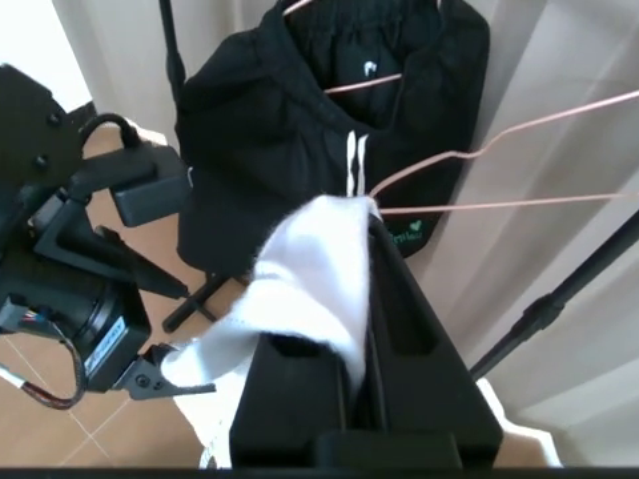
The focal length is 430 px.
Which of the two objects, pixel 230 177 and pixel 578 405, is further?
pixel 578 405

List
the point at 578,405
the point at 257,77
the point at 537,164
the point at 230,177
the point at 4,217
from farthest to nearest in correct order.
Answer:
the point at 578,405
the point at 537,164
the point at 230,177
the point at 257,77
the point at 4,217

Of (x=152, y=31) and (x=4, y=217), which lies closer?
(x=4, y=217)

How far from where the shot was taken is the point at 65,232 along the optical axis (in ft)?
0.780

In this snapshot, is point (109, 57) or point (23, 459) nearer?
point (23, 459)

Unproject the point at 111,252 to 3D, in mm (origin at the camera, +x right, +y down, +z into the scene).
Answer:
(-128, 8, 262)

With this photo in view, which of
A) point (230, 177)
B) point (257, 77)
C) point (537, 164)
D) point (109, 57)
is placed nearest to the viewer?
point (257, 77)

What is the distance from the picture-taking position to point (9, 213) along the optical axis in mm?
195

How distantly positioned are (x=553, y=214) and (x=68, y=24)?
5.550 ft

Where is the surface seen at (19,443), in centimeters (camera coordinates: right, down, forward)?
(-83.3, 56.7, 116.1)

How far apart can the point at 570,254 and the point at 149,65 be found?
128.8cm

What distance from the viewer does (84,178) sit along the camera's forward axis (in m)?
0.230

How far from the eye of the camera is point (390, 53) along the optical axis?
557mm

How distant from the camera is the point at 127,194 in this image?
0.246 metres

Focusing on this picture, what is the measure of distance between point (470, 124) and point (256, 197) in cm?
34.8

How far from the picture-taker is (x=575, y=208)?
72.1 cm

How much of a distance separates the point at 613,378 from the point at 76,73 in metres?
1.994

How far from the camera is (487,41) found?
0.585 m

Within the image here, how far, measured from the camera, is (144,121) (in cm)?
167.0

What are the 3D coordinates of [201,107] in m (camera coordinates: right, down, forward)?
(-0.134, -0.150, 0.488)

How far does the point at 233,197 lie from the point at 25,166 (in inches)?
17.43

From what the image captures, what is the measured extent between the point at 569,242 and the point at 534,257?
9.7 cm

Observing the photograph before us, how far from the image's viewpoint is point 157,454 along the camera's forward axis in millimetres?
1179
